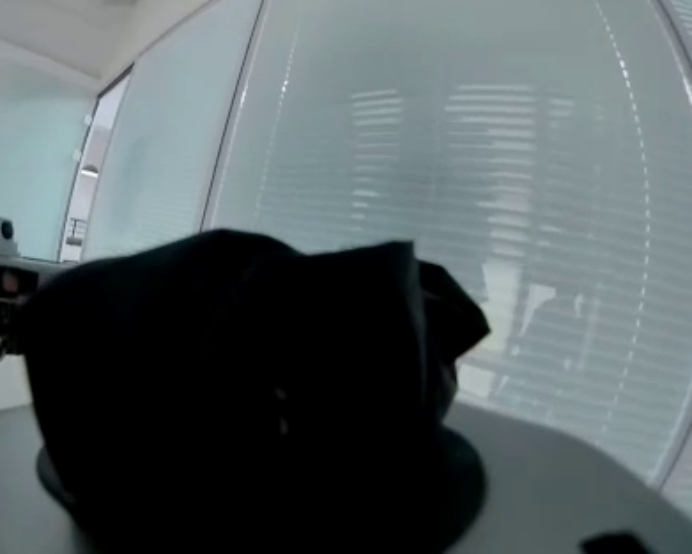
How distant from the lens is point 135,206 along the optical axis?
0.82 meters

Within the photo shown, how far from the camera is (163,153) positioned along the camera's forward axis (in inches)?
29.77

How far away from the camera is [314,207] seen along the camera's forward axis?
537 mm

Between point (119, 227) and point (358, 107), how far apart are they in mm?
1082

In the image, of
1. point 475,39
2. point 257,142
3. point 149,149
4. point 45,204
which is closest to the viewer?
point 475,39

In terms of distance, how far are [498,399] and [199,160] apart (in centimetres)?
91.7

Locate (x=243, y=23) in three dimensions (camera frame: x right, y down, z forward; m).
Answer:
(-0.300, -0.870, 0.631)

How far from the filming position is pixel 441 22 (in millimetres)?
419

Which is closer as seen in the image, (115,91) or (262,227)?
(262,227)

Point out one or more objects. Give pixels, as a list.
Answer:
- umbrella (239, 399)

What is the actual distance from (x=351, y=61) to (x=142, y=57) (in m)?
1.46

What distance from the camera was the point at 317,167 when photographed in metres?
0.53

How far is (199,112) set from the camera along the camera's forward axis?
688 millimetres

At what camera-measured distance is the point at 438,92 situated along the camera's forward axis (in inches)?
17.21

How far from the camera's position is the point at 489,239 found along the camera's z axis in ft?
1.37

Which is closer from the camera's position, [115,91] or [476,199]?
[476,199]

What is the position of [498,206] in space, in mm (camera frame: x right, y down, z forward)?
(247, -105, 411)

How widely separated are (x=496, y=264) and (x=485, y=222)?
6.8cm
